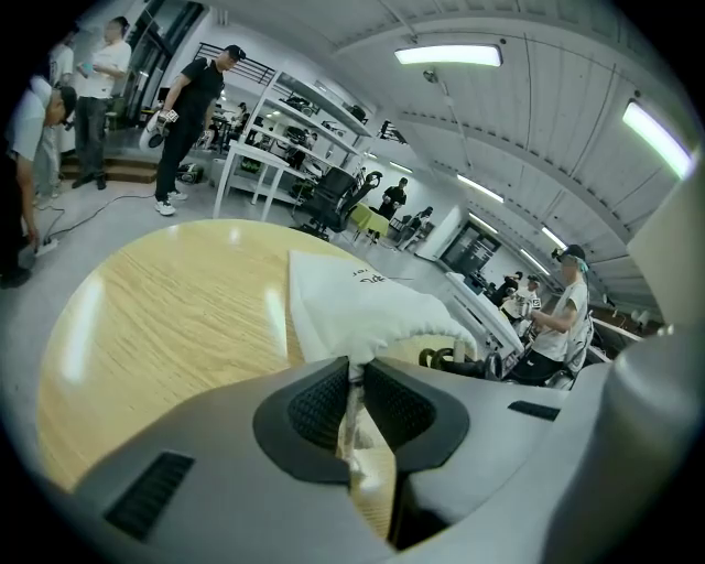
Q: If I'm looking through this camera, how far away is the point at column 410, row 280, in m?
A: around 3.309 metres
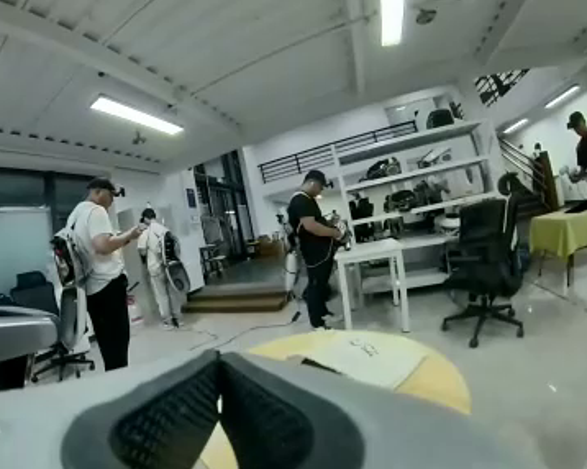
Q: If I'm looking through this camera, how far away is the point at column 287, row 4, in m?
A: around 1.726 metres
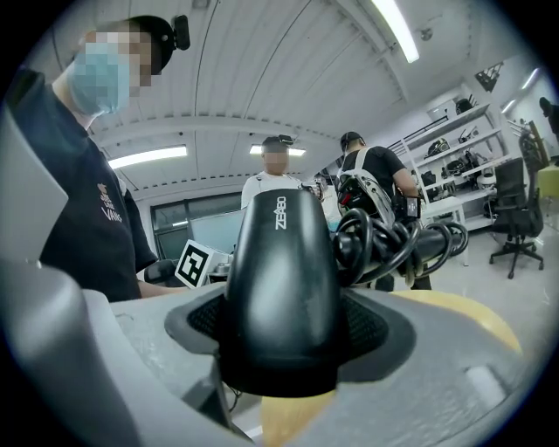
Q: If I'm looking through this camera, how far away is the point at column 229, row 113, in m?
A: around 1.579 metres
